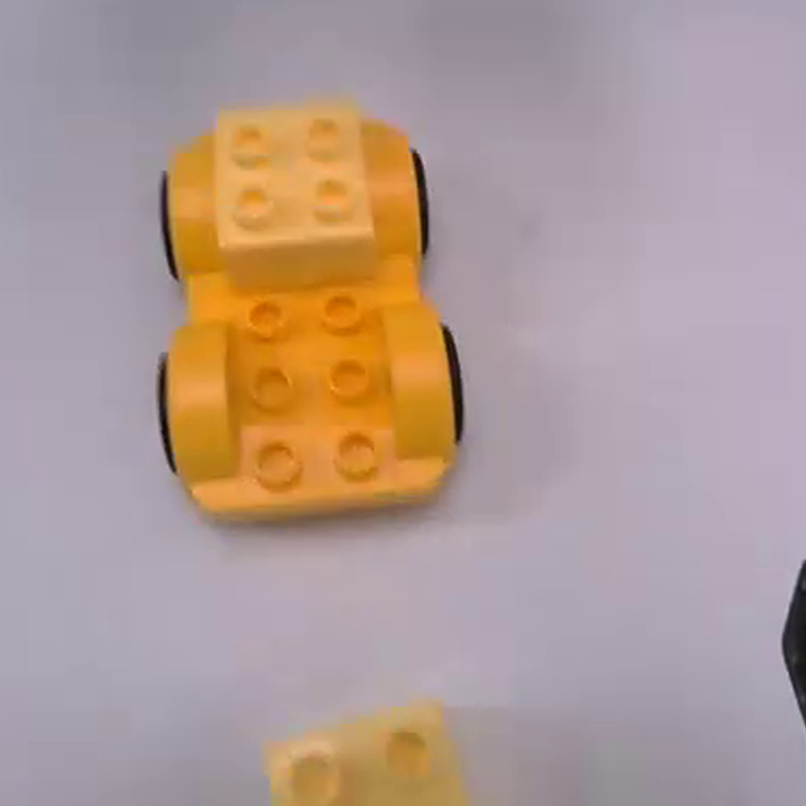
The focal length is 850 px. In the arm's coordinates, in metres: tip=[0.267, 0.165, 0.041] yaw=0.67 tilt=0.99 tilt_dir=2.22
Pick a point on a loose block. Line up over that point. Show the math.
Loose block: at (368, 763)
Spot straight below the gripper: (373, 695)
Error right in the image ≈ -0.001 m
Error up in the image ≈ -0.012 m
Image right, in the arm's axes = (cos(yaw), sin(yaw)) = (cos(0.67), sin(0.67)) = (0.784, 0.621)
Image up, in the arm's axes = (-sin(yaw), cos(yaw)) = (-0.621, 0.784)
Move = error right × image right + error up × image up = -0.001 × (0.784, 0.621) + (-0.012) × (-0.621, 0.784) = (0.007, -0.010) m
New position = tip + move = (0.267, 0.165) + (0.007, -0.010) = (0.274, 0.155) m
Distance to move = √(0.007² + (-0.010)²) = 0.012 m
Lined up to begin with (within 0.02 m)? 0.012 < 0.02, so yes
